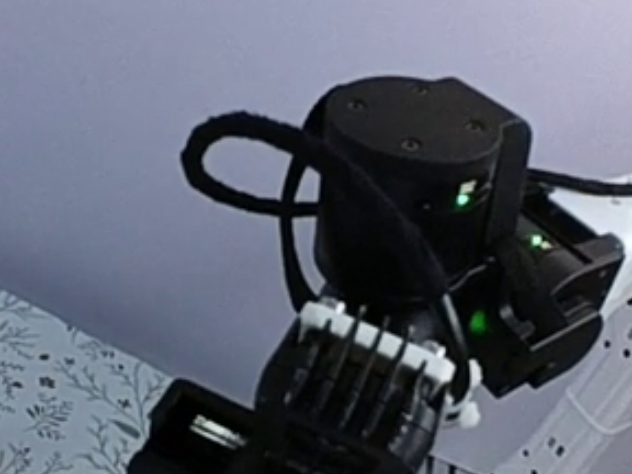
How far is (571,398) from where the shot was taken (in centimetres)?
53.3

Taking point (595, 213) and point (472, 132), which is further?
point (595, 213)

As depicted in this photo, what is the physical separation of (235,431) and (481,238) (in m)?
0.104

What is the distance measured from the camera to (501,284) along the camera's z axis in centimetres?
27.3

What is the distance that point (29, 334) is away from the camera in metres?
0.735

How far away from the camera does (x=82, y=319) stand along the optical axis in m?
0.844

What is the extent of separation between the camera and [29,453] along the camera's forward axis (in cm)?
59.1

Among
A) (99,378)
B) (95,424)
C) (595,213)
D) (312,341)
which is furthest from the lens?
(99,378)

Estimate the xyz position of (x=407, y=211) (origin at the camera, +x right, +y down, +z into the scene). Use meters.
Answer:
(0.027, -0.008, 0.222)

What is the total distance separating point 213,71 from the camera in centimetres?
72.7

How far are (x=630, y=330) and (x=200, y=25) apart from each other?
1.580ft

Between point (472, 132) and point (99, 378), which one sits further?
point (99, 378)

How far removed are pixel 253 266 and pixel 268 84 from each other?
193 millimetres

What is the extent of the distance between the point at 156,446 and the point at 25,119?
66.4 centimetres

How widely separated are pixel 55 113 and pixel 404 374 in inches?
28.10

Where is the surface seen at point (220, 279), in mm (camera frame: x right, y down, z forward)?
(-103, 46, 800)

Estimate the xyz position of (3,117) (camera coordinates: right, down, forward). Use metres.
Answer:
(-0.346, -0.138, 0.780)

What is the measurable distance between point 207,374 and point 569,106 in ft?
1.600

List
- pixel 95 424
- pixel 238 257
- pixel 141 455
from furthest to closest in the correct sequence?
1. pixel 238 257
2. pixel 95 424
3. pixel 141 455

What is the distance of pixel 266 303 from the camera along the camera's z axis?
2.621ft

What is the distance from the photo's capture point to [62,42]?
0.741 m

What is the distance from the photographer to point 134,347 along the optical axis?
84.5 cm

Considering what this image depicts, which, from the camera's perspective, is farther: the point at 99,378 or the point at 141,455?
the point at 99,378
